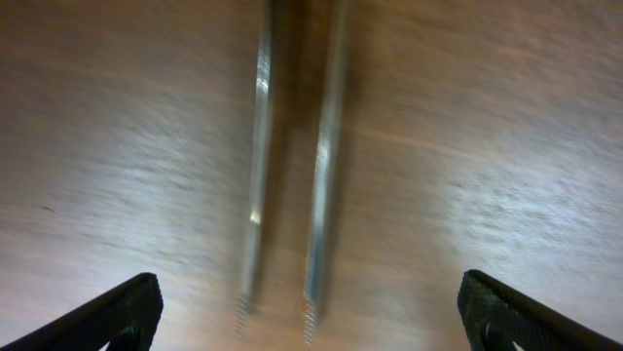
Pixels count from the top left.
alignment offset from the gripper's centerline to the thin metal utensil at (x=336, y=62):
9 mm right, 59 mm up
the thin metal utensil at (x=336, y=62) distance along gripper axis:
46 mm
